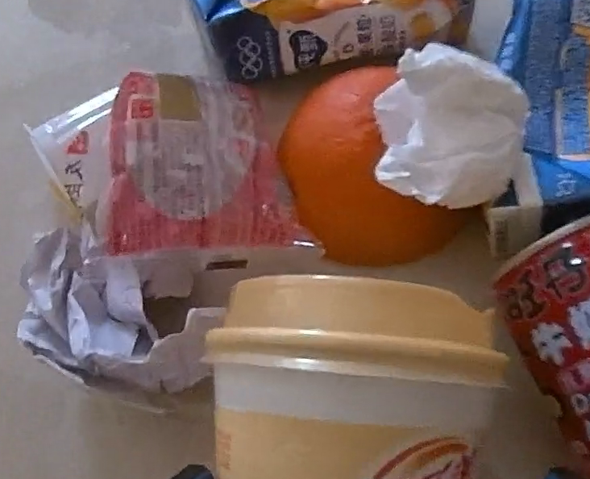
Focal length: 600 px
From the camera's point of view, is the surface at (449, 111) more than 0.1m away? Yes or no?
yes

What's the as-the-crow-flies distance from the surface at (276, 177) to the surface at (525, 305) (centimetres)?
9.2cm

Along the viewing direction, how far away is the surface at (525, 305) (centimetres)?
17.0cm

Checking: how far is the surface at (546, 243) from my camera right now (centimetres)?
16.6cm

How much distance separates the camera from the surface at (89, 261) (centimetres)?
17.0cm

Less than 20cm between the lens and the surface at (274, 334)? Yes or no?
yes

